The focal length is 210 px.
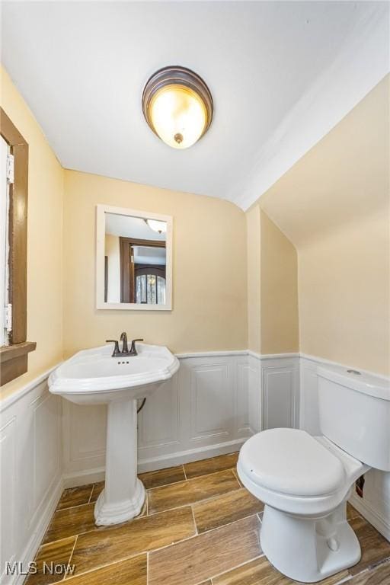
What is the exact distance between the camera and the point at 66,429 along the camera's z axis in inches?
53.1

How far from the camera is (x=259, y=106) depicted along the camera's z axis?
38.3 inches

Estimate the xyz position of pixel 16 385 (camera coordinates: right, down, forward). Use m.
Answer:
(-0.76, 0.40, 0.89)

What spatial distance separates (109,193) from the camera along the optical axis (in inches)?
58.5

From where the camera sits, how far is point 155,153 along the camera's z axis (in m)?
1.27

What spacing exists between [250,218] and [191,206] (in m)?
0.50

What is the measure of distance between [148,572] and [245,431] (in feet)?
3.31

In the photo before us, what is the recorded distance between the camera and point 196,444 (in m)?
1.59

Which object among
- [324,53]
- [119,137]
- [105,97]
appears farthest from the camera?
[119,137]

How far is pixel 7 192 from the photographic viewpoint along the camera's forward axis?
88cm

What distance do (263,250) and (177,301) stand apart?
30.1 inches

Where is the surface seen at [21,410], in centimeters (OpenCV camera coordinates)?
(-77, 52, 92)

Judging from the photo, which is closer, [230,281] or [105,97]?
[105,97]

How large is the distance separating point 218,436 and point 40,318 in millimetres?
1512

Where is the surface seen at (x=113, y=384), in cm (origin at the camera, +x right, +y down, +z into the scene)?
(-36, 40, 91)

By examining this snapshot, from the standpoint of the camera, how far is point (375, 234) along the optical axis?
45.3 inches

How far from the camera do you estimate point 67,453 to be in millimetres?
1343

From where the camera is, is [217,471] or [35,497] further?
[217,471]

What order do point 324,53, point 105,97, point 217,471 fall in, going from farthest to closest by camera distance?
point 217,471, point 105,97, point 324,53

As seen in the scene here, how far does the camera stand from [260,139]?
1166mm

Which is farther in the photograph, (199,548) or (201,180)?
(201,180)

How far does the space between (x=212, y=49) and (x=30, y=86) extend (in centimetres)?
79

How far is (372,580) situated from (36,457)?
1593 millimetres
